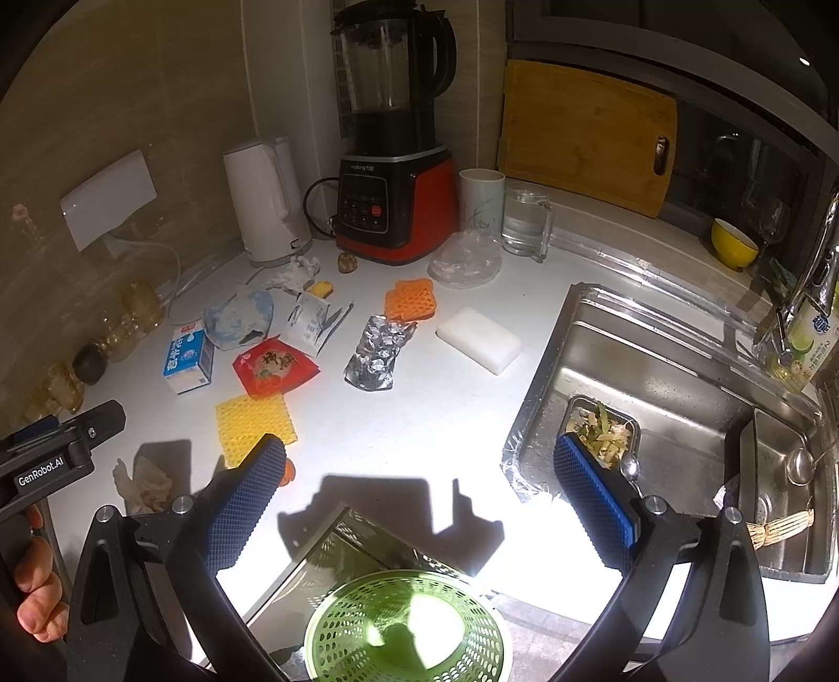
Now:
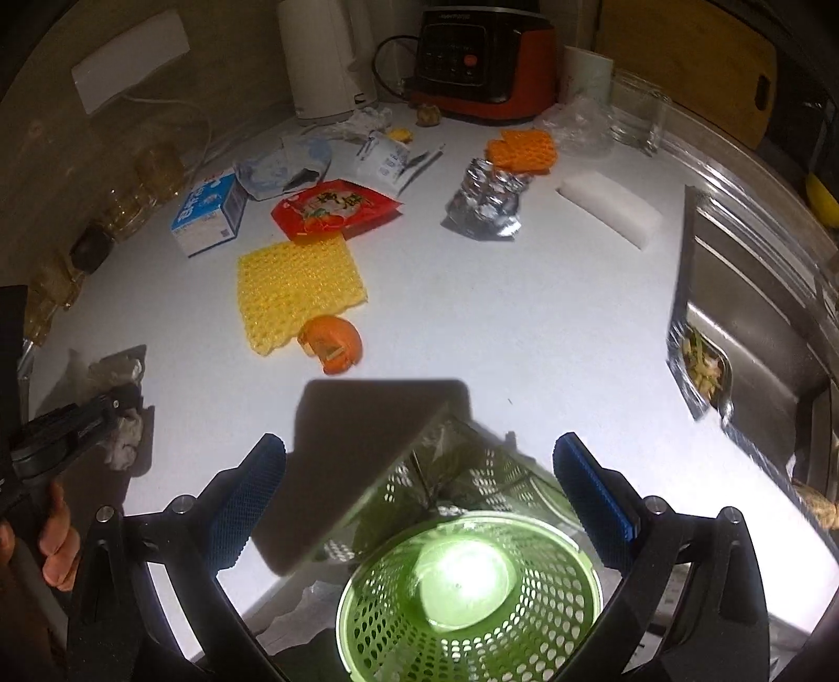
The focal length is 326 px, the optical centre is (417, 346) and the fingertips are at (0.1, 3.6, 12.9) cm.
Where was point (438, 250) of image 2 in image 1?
[341, 402]
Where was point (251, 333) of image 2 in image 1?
[230, 460]
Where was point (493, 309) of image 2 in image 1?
[372, 443]
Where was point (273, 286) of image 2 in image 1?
[240, 429]
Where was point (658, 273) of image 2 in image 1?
[508, 392]
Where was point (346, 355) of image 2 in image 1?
[286, 476]
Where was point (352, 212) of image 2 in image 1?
[286, 373]
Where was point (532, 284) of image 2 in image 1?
[400, 422]
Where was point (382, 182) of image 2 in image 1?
[306, 344]
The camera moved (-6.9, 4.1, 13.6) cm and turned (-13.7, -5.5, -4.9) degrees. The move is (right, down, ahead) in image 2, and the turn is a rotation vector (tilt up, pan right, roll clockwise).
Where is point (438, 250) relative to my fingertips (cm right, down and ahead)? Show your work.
Same point in image 1: (341, 402)
Lens distortion: too large to triangulate
Estimated depth ~ 23.8 cm
Right of the camera ~ 1.6 cm
Down from the camera ~ -7.2 cm
From the fingertips = (right, down, depth) - fingertips = (1.6, -7.2, 23.8) - (0.1, 3.6, 12.9) = (1.5, -10.8, 10.9) cm
Between the fingers? no
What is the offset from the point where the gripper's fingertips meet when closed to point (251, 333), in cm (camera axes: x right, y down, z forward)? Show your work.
Same point in image 1: (230, 460)
Lens distortion: too large to triangulate
Estimated depth ~ 19.7 cm
Right of the camera ~ -11.0 cm
Down from the camera ~ -0.8 cm
From the fingertips = (right, down, depth) - fingertips = (-11.0, -0.8, 19.7) - (0.1, 3.6, 12.9) = (-11.1, -4.4, 6.8) cm
Between the fingers? no
